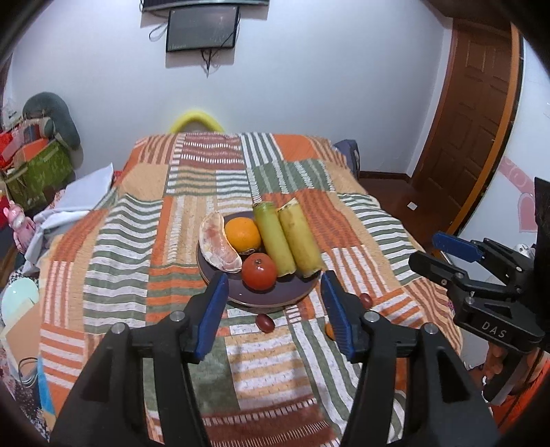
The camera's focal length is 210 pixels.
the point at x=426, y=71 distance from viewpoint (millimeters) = 1188
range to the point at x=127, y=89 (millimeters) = 853
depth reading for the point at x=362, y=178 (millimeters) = 1856
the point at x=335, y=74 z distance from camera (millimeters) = 1156
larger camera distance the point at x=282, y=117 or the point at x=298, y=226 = point at x=282, y=117
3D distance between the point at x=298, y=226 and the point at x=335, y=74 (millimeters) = 1392
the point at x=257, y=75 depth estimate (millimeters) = 1072
